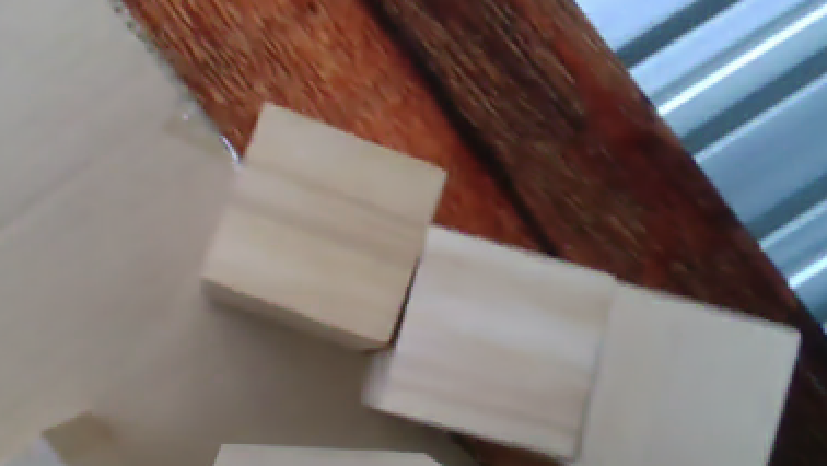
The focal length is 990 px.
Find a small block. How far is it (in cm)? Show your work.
Pixel: (484, 373)
Edge pixels: (406, 319), (594, 368)
Span in pixels = √((594 - 406)² + (368 - 319)²) = 194 px
True span ≈ 5.9 cm
Depth = focal length · true span / span in pixels = 990 · 5.9 / 194 = 30.1 cm
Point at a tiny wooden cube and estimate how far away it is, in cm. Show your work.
Pixel: (333, 200)
Edge pixels: (232, 198), (414, 262)
Span in pixels = √((414 - 232)² + (262 - 198)²) = 193 px
True span ≈ 5.8 cm
Depth = focal length · true span / span in pixels = 990 · 5.8 / 193 = 29.8 cm
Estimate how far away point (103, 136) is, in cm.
35.4
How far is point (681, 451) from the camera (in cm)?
30.0
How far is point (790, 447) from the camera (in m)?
0.361
